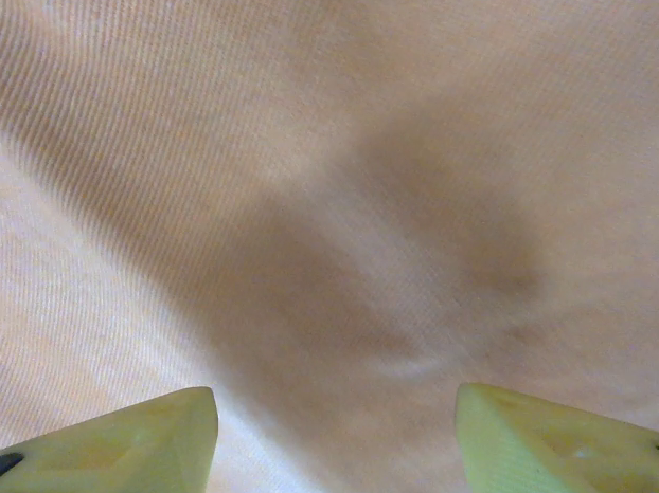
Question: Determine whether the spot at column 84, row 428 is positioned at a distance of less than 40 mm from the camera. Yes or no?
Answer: no

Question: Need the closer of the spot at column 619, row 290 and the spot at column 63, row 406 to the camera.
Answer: The spot at column 619, row 290 is in front.

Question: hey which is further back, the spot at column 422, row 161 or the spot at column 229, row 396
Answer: Probably the spot at column 229, row 396.

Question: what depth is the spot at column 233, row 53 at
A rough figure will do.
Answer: Its depth is about 84 mm.

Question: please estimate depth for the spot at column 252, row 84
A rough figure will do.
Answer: 86 mm, roughly.

